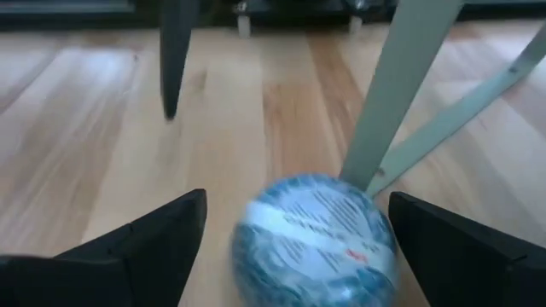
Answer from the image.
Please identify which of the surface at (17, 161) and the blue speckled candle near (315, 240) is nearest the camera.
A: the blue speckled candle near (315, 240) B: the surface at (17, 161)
A
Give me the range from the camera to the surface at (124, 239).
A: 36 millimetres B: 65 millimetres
B
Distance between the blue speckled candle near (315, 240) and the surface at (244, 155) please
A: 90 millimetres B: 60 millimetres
A
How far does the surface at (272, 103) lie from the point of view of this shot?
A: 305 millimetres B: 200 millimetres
B
